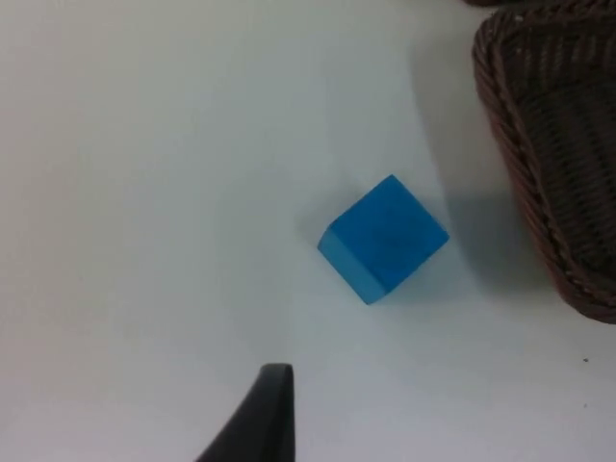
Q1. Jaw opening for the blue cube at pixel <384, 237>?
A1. 6.3 cm

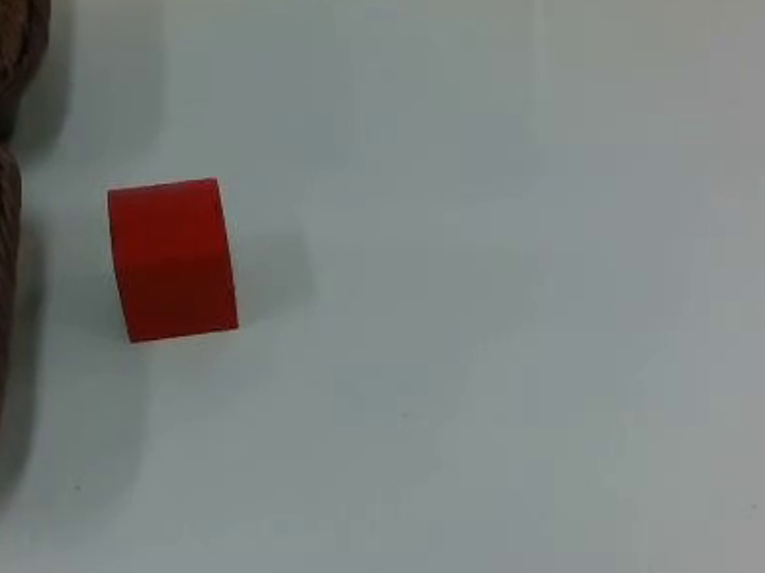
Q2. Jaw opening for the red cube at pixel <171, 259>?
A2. 4.8 cm

